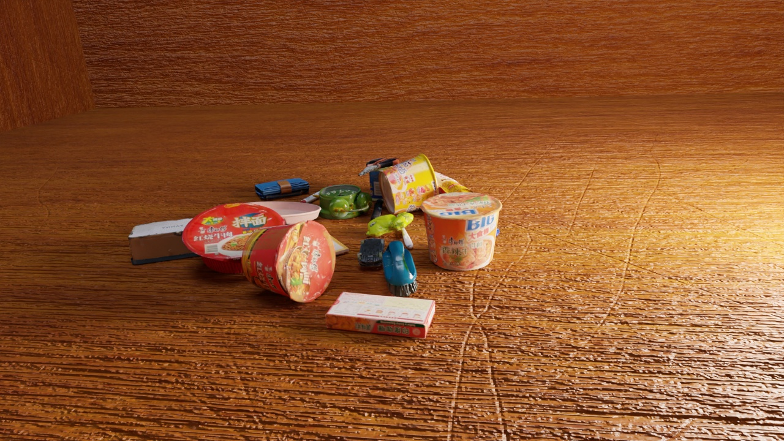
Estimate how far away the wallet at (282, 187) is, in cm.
154.0
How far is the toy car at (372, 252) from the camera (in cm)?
108.8
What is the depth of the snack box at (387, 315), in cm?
86.9
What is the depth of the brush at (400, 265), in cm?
98.6
